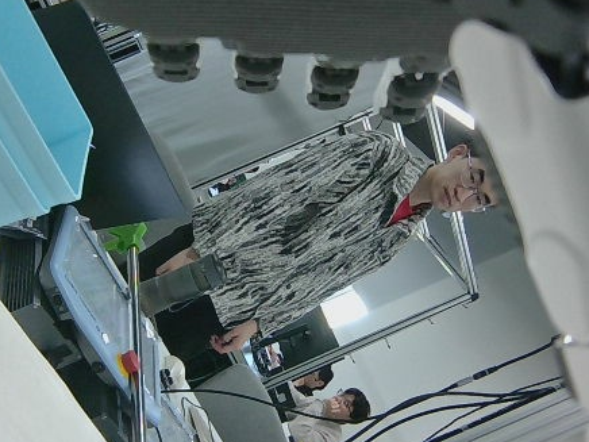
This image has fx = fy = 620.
Depth to the spot at pixel (389, 33), please.
[1] 2.0 cm [2] 8.6 cm [3] 4.1 cm [4] 0.9 cm
2
In this picture, how far from the camera is the spot at pixel (74, 248)?
[1] 632.1 cm [2] 85.2 cm [3] 324.0 cm [4] 166.1 cm
2
Tell me the distance from the viewpoint to the spot at pixel (187, 283).
[1] 188.3 cm [2] 131.0 cm
2
What's the as-the-crow-flies distance from the spot at pixel (378, 41) to the spot at pixel (389, 33)?
0.2 cm
